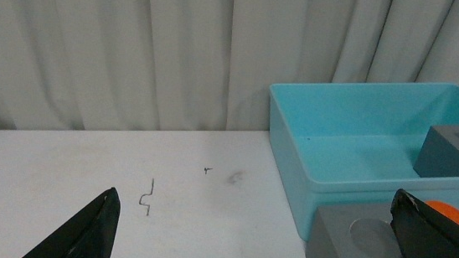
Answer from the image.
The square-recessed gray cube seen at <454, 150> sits 44.0 centimeters from the gripper's fingertips.
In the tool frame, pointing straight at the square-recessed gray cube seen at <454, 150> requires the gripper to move down.
